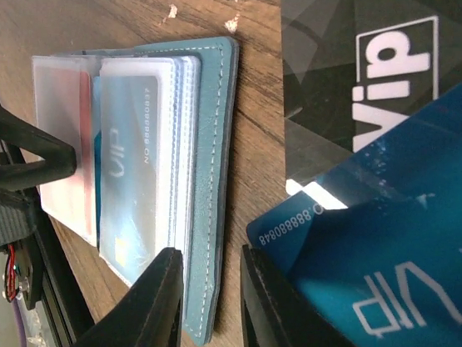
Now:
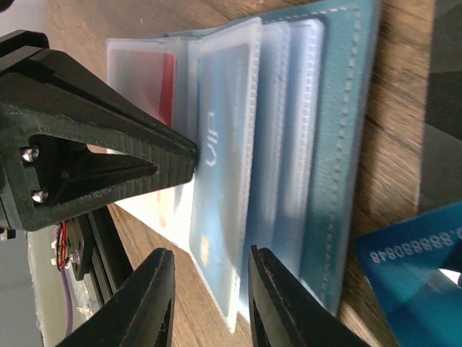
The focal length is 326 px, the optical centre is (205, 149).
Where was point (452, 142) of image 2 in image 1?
[303, 131]
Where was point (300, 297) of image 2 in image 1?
on the gripper
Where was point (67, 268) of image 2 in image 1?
[19, 299]
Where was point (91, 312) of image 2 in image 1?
[43, 341]
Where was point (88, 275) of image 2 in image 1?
[40, 303]
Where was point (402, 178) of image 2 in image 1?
[275, 167]
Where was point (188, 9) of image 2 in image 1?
[109, 30]
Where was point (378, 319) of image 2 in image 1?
hidden
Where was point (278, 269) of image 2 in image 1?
on the gripper
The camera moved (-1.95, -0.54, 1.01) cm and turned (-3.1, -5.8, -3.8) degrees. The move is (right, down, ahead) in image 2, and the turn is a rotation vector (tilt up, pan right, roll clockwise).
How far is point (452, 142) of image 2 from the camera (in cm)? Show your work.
Same point in image 1: (303, 131)
Lens distortion: small
Without the rotation = (303, 131) rotated by (3.1, 5.8, 3.8) degrees = (342, 120)
Shift in x = 342 - 452 = -110 px
Pixels from centre = 342 - 205 = 137 px
Depth = (focal length × move right - pixels from centre × move ahead) / shift = (326 × (-1.95) - 137 × 1.01) / (-110) = (-635.7 - 138.37) / (-110) = -774.07 / (-110) = 7.0 cm
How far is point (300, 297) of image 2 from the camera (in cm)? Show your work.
Same point in image 1: it moves with the camera, so can't triangulate
Depth ≈ 6.4 cm
